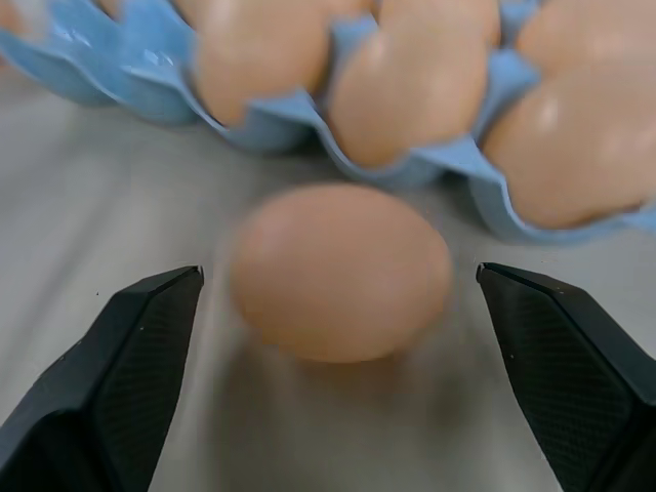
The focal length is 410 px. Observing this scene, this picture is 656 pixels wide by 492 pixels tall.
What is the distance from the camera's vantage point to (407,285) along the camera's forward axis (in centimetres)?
8.8

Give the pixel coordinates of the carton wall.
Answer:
(306, 112)

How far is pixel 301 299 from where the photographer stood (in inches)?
3.59

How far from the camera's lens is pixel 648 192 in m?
0.09

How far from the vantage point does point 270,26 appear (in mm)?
114

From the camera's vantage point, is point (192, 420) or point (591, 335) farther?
point (192, 420)

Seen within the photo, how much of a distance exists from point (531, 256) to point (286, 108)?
0.265ft

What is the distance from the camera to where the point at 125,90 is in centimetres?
13.9

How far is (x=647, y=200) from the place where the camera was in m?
0.09

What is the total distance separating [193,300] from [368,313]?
1.53 inches

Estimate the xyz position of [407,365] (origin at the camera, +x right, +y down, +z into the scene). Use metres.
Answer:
(0.019, 0.027, 0.092)

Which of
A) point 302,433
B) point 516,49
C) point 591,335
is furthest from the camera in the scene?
point 516,49

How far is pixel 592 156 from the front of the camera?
3.53 inches

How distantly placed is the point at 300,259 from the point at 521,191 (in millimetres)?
58

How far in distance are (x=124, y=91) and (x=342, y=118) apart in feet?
0.27

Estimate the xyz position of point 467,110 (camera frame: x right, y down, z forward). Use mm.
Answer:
(38, -35, 105)

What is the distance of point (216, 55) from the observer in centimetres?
11.7
